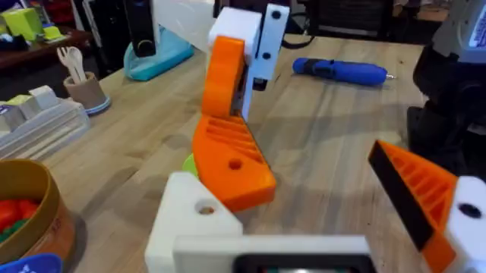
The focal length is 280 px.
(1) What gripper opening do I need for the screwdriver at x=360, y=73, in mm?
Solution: 44 mm
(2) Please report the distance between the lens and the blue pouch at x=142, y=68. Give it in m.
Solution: 0.667 m
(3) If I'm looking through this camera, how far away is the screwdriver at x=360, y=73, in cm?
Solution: 59.5 cm
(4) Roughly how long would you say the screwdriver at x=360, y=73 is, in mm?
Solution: 235 mm
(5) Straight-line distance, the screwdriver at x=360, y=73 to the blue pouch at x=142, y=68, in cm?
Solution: 50.0 cm
